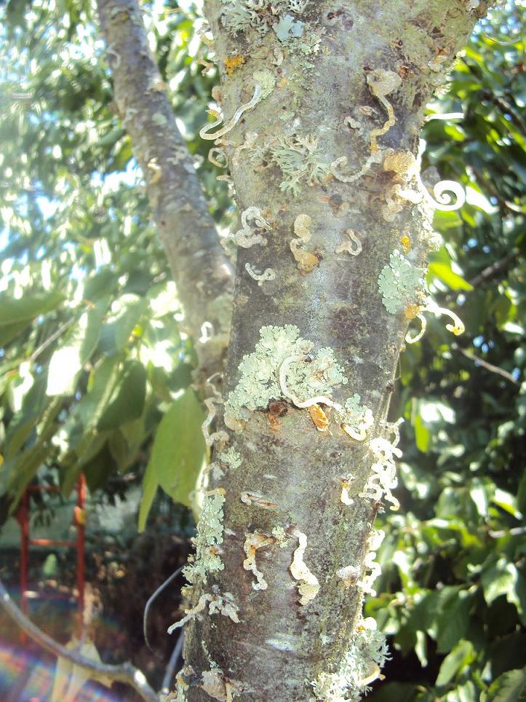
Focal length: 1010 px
Q1. need distance the curly white lichen at pixel (294, 382) to the tree branch at pixel (485, 364)
Report lengths in cm. Round it. Reply in plain English.
A1. Best guess: 66 centimeters.

Q2. How long would a straight line from the green leaf at pixel (179, 447) to point (452, 143) be (cm)? Round it. Reply in plain English.
A2. 51 centimeters

Q3. Could you estimate how far the curly white lichen at pixel (294, 382) is from the camera (cm)? Round it. Reply in plain English.
A3. It's 53 centimeters away.

Q4. How far back from the lens is the tree branch at pixel (485, 364) (cm)? Round it. Reply in plain English.
A4. 115 centimeters.

Q5. Quick sanity check: the green leaf at pixel (179, 447) more than 50 centimeters out from the camera?
A5. yes

Q6. I want the one farther from the camera, point (452, 143) or point (306, 143). Reply in plain English.
A6. Looks like point (452, 143).

Q7. What distance separates point (268, 74) from the camera (cm)? Round it. Reply in plain English.
A7. I'd estimate 56 centimeters.

